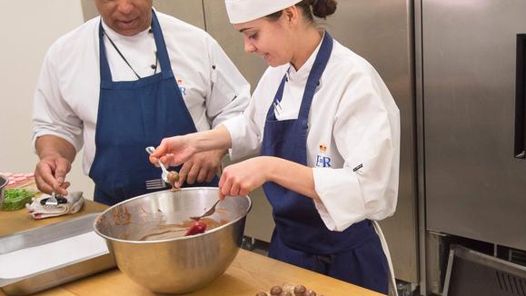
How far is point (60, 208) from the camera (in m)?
2.172
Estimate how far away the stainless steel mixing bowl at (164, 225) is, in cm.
146.2
